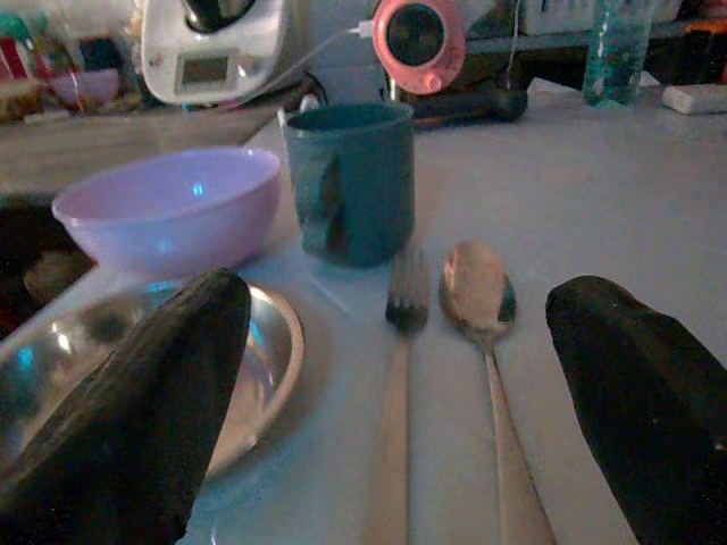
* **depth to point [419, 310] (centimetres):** 24
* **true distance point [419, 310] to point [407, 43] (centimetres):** 54
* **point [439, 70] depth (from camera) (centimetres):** 67
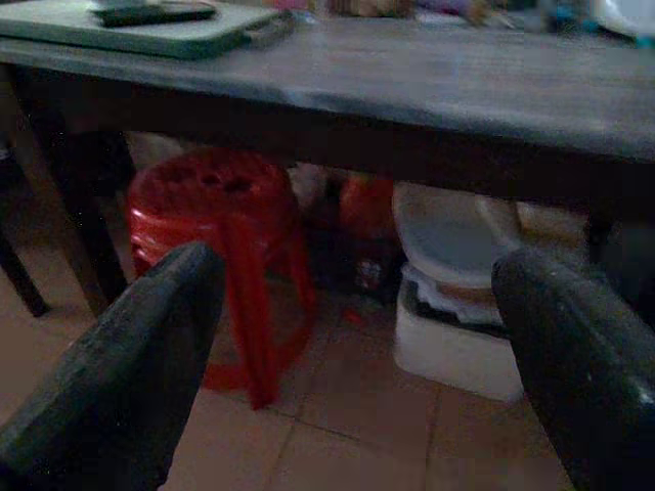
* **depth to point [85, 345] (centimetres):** 6
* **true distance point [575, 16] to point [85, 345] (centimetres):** 85
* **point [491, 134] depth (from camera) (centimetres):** 36
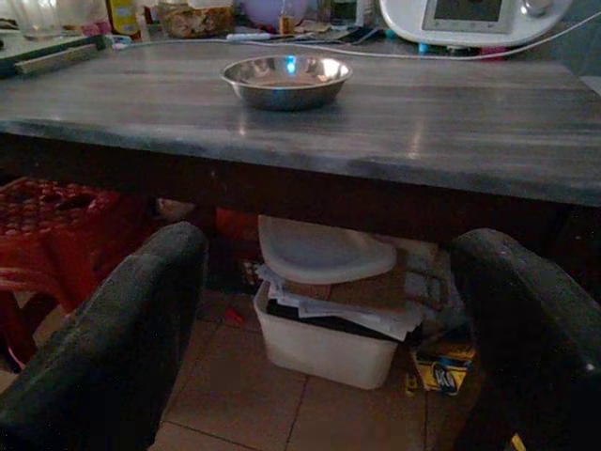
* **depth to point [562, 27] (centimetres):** 53
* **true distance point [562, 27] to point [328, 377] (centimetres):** 78
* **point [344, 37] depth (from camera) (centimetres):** 66
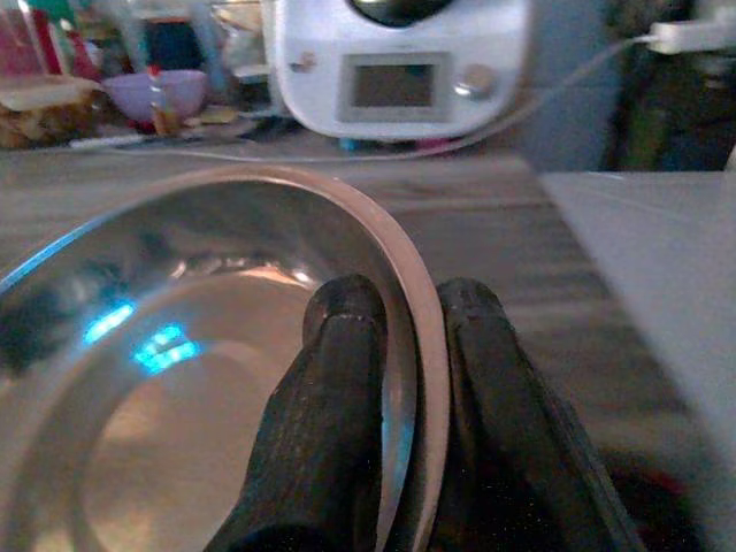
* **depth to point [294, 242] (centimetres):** 14
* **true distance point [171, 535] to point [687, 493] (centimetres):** 16
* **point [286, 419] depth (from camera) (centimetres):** 6
